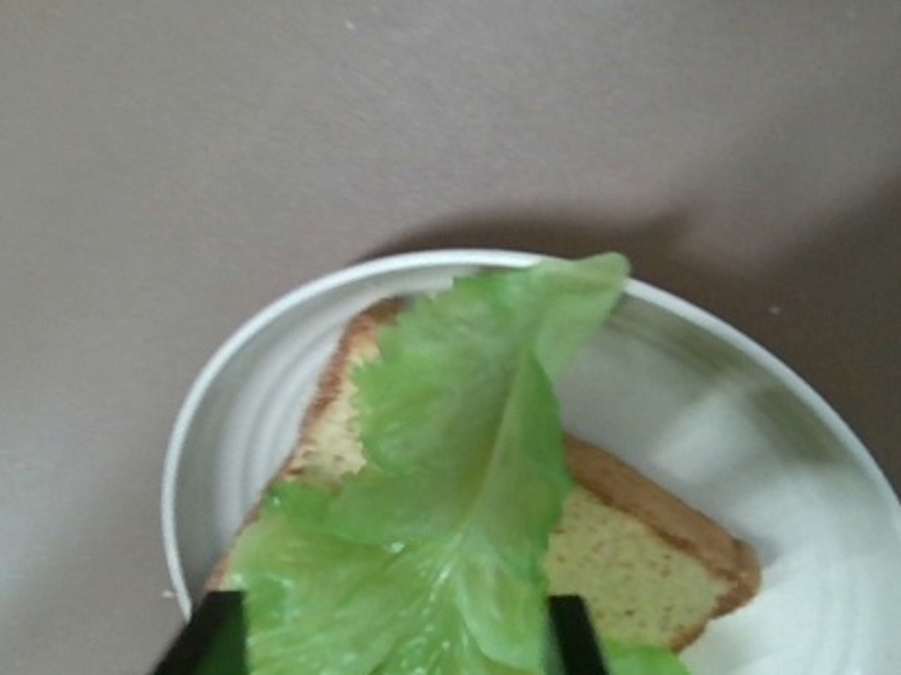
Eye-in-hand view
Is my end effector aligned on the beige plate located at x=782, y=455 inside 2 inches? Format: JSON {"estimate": false}
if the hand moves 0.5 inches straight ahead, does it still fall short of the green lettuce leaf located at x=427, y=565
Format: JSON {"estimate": true}
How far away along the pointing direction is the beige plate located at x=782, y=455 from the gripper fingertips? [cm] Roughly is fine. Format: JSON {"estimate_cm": 3}
